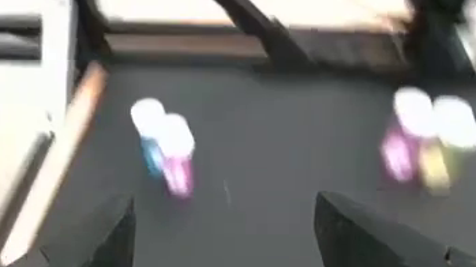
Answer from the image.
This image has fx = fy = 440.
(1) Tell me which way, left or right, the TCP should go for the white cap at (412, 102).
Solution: Right
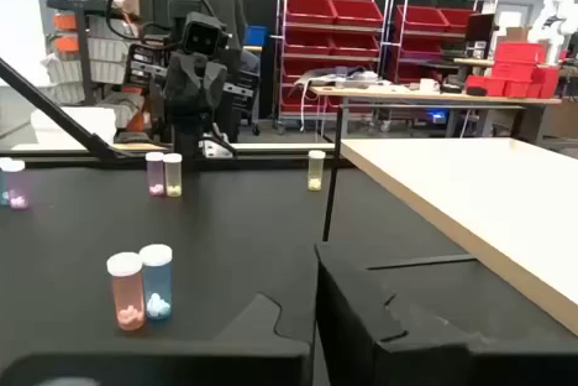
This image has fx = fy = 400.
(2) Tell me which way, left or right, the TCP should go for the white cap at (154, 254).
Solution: Left
